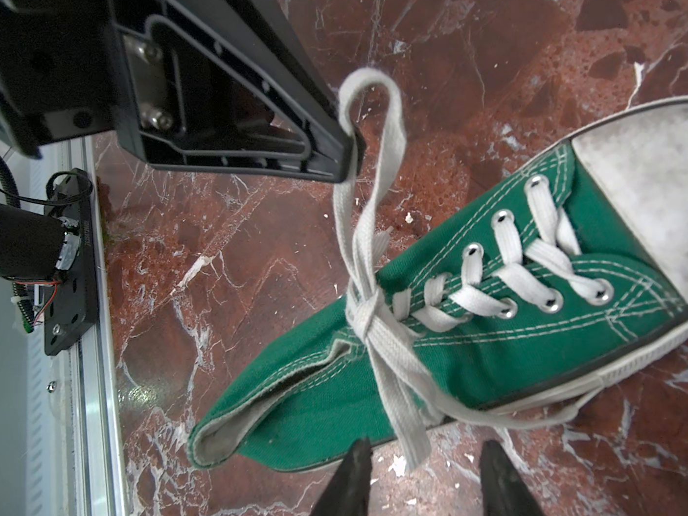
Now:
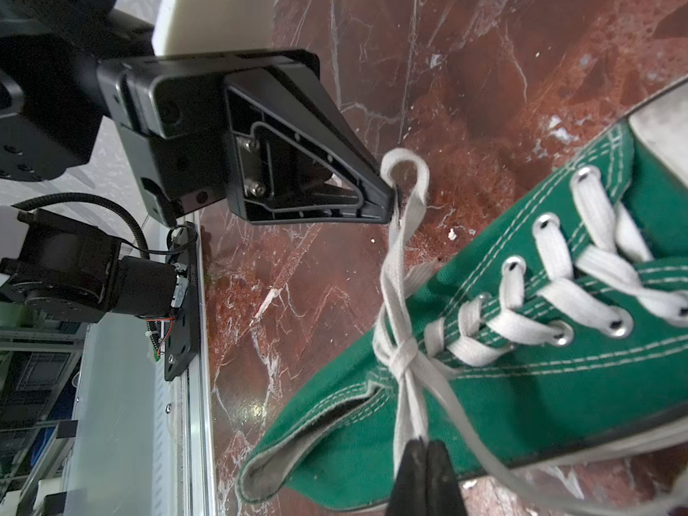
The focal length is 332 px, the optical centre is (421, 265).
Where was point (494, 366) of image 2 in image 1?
[449, 335]
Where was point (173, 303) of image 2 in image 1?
[59, 265]
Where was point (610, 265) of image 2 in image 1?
[553, 256]
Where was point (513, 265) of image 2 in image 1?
[472, 250]
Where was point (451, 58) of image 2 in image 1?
[415, 49]
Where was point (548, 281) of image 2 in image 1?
[502, 265]
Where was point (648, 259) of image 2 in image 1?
[578, 253]
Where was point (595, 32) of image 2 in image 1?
[544, 58]
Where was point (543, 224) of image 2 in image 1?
[501, 218]
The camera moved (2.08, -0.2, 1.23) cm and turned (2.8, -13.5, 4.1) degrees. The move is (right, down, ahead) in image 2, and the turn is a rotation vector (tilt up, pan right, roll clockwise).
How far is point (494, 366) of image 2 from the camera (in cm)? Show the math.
In image 1: (449, 335)
Lens distortion: small
Corrected for the turn = (449, 335) rotated by (-2.8, 13.5, -4.1) degrees = (538, 351)
Shift in x = 538 - 494 = 44 px
Pixels from centre = 538 - 421 = 117 px
Depth = (focal length × move right - pixels from centre × move ahead) / shift = (332 × 2.08 - 117 × 1.23) / 44 = (690.56 - 143.91) / 44 = 546.65 / 44 = 12.4 cm
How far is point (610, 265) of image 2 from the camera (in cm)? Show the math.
In image 1: (553, 256)
Lens distortion: small
Corrected for the turn = (553, 256) rotated by (-2.8, 13.5, -4.1) degrees = (654, 258)
Shift in x = 654 - 610 = 44 px
Pixels from centre = 654 - 421 = 233 px
Depth = (focal length × move right - pixels from centre × move ahead) / shift = (332 × 2.08 - 233 × 1.23) / 44 = (690.56 - 286.59) / 44 = 403.97 / 44 = 9.2 cm
